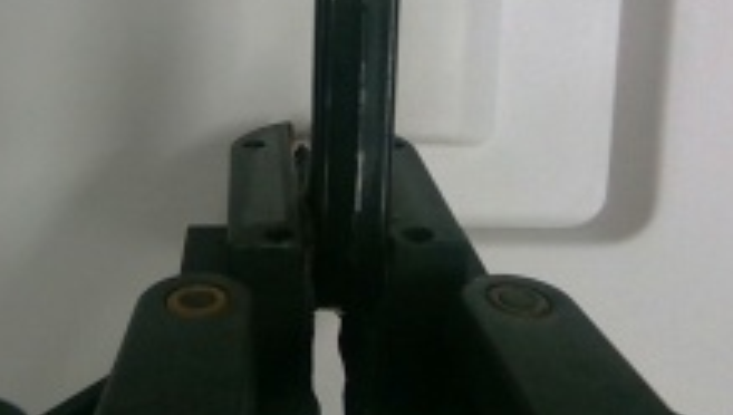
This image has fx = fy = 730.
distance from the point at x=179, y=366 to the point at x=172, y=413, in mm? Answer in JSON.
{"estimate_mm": 6}
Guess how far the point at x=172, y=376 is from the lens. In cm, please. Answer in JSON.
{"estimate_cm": 6}
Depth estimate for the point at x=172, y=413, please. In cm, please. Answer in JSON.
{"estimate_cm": 6}
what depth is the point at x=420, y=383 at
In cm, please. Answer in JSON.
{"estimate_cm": 8}
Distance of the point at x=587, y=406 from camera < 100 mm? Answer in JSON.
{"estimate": true}
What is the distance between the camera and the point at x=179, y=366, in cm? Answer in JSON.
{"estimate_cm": 6}
